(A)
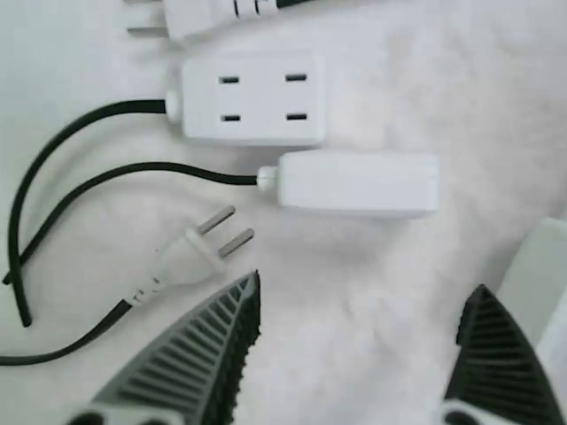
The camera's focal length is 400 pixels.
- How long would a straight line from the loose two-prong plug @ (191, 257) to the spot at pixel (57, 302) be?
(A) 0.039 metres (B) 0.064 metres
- B
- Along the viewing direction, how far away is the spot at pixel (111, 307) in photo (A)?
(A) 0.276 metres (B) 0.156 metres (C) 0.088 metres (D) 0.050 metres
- B
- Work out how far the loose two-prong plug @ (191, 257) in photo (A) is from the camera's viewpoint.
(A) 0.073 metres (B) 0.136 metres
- B
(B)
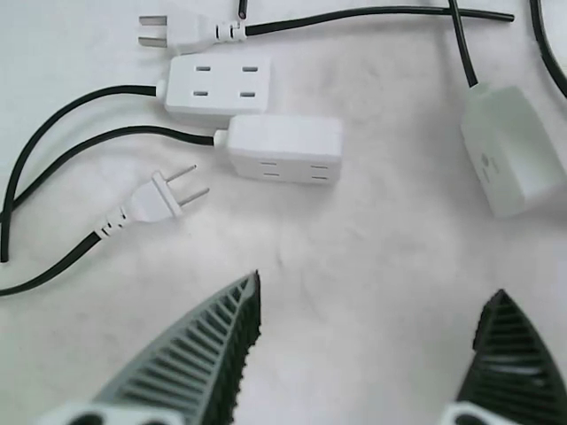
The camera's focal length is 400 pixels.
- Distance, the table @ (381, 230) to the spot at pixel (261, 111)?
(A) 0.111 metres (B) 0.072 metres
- B
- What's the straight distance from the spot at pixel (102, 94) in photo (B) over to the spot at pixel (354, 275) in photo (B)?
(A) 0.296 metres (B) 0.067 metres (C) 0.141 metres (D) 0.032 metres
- C
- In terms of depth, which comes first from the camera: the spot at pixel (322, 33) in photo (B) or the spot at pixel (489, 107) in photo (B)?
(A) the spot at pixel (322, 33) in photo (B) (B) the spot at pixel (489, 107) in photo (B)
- B
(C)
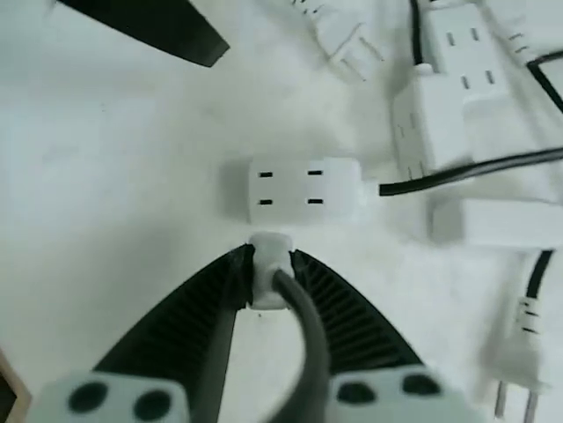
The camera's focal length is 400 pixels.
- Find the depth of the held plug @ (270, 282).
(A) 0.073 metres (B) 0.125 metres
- B
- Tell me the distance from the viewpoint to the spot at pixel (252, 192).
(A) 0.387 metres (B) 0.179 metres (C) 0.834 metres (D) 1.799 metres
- B
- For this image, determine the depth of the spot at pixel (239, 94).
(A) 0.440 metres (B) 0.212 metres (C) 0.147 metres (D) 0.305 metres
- B
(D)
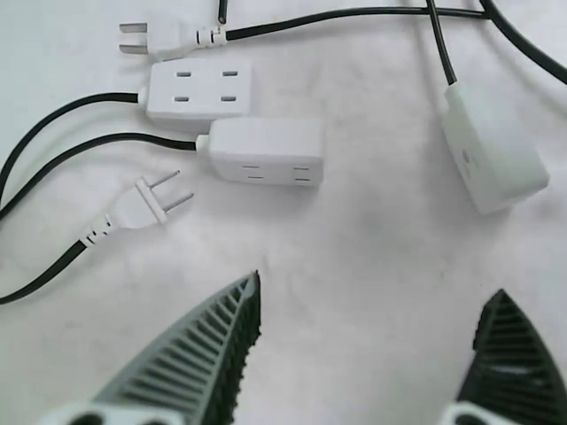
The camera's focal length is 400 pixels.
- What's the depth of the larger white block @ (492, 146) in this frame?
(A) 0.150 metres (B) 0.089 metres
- A
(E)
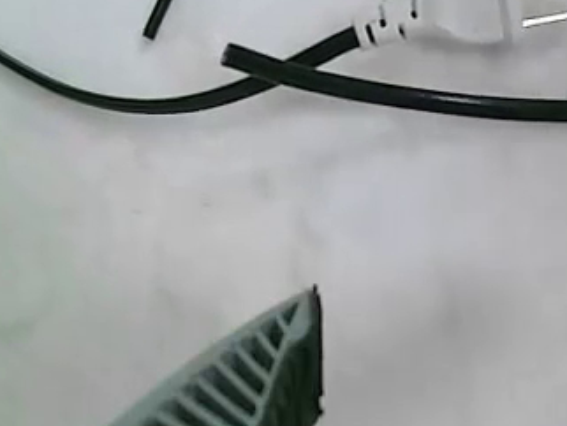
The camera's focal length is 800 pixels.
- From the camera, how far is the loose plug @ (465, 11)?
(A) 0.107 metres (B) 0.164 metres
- B
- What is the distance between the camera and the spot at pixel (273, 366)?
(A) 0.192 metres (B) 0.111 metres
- B
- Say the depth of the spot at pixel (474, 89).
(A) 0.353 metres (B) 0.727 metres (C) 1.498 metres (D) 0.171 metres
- D
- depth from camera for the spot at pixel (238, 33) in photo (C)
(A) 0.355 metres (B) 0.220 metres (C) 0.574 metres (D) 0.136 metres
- B
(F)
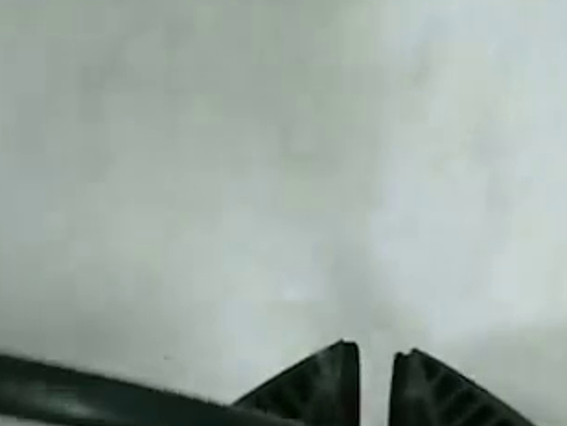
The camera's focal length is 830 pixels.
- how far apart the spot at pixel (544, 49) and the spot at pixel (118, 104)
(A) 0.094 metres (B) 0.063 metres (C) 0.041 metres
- A
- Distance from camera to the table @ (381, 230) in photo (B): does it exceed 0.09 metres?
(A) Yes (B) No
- A
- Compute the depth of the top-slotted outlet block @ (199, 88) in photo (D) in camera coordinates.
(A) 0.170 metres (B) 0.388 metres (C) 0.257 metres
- A
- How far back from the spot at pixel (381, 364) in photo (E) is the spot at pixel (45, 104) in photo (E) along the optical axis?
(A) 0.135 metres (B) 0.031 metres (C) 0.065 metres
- B
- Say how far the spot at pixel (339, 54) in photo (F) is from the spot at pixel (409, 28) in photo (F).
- 0.016 metres.
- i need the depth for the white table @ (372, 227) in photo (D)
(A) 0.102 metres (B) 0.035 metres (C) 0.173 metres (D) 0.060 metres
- C
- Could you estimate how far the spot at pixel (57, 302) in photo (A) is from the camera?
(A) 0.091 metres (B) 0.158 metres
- B
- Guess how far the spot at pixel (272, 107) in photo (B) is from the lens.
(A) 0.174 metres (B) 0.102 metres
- A
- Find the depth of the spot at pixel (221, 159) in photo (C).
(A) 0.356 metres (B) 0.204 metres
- B
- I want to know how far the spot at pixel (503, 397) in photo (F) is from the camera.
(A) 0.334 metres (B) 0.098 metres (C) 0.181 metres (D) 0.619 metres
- C
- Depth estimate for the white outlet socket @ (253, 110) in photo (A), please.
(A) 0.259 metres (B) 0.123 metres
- B
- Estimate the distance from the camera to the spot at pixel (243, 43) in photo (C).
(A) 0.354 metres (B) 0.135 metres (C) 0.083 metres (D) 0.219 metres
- D
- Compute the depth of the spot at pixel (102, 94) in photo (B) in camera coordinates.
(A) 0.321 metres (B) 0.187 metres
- B
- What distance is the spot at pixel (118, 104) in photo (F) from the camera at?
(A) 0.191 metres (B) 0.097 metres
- A
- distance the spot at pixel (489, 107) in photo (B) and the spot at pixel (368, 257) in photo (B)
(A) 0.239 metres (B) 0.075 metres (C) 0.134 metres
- B
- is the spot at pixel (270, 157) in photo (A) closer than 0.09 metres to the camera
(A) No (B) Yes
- A
